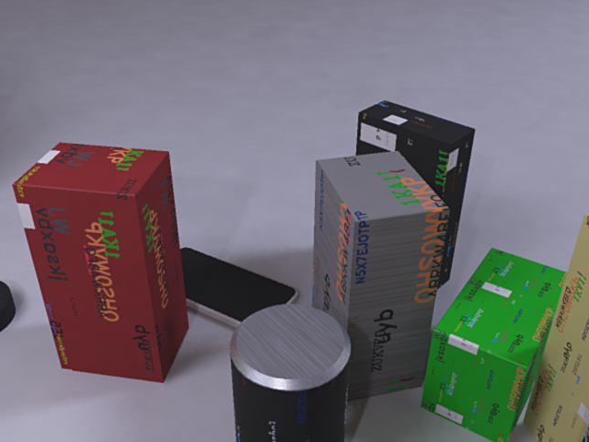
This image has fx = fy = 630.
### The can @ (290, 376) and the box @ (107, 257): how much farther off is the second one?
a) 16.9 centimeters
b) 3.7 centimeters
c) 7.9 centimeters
c

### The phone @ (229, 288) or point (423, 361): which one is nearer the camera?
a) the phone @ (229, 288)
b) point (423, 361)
b

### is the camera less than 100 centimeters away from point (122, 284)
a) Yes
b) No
a

